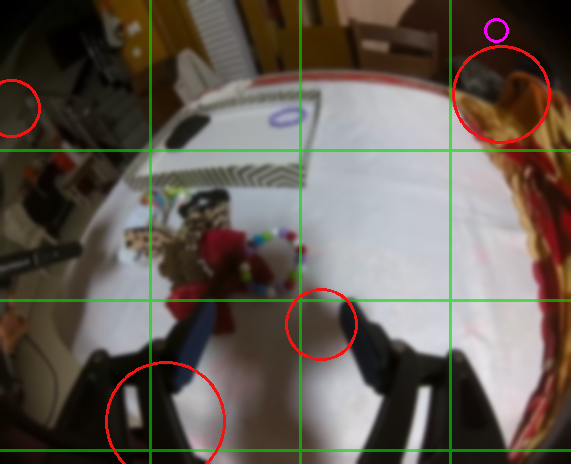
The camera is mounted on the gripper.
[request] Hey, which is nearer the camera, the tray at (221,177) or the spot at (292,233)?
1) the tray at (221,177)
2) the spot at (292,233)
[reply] 2
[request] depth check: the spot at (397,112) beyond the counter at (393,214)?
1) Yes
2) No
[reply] 1
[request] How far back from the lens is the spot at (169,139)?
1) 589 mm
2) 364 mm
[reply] 2
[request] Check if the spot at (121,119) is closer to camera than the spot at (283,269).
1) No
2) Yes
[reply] 1
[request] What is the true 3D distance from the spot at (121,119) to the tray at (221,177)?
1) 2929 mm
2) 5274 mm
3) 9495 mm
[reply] 1
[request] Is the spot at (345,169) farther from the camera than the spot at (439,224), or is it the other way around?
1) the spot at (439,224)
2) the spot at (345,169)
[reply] 2
